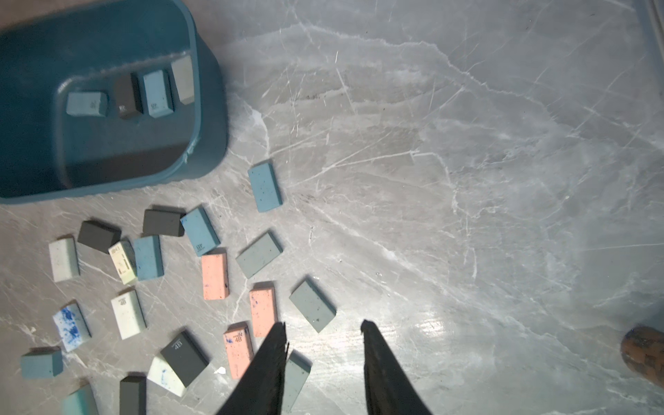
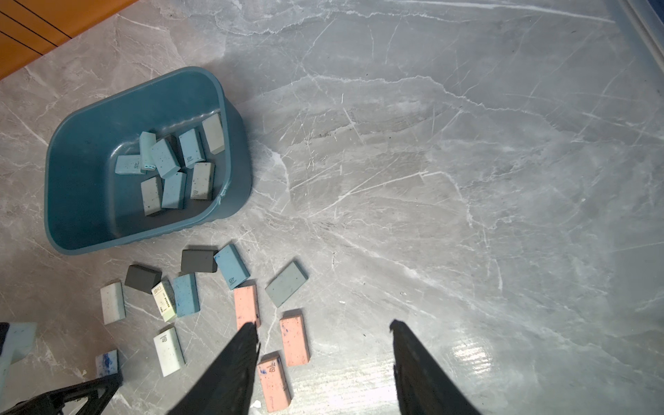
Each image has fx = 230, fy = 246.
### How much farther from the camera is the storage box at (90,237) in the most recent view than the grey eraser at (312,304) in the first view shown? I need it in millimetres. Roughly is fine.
62mm.

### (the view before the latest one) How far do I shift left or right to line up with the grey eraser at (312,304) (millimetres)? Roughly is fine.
Left 14mm.

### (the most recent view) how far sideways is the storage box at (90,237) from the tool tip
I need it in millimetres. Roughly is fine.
Left 301mm.

